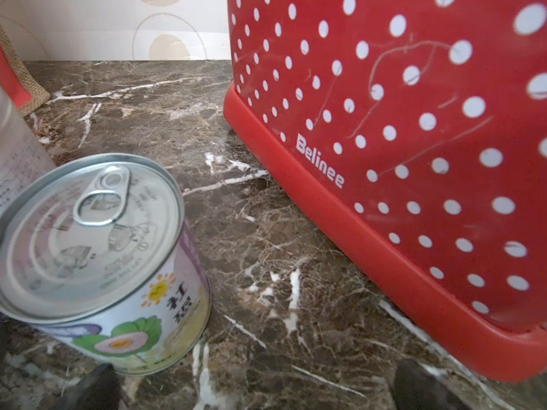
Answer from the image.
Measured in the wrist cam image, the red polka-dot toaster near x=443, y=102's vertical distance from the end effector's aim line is 3.0 in up.
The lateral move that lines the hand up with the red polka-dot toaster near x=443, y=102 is 2.5 in right.
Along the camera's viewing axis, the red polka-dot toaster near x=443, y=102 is 3.9 in out.
